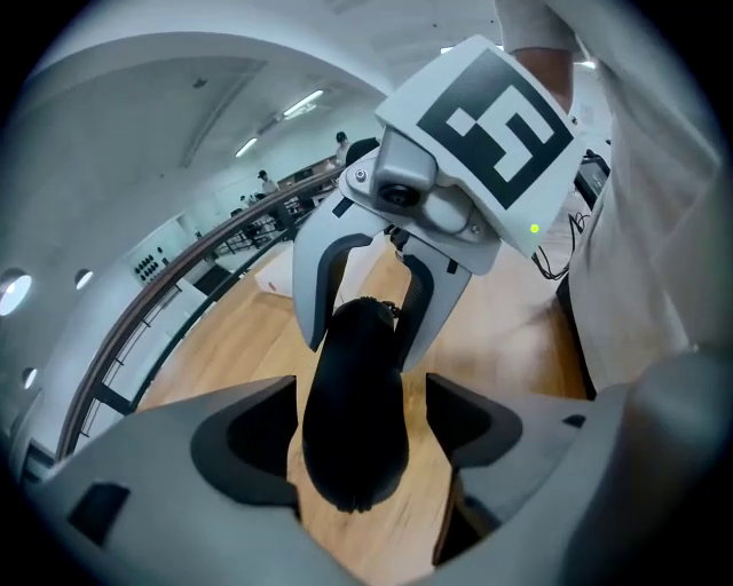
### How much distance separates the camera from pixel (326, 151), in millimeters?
3598 mm.

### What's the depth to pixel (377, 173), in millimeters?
Approximately 73 mm.

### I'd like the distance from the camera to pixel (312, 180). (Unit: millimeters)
1097 mm from the camera.

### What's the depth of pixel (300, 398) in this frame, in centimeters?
That's 22.8 cm.

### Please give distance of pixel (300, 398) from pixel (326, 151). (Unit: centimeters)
Roughly 506.1 cm.

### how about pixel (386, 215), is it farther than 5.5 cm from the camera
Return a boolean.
true

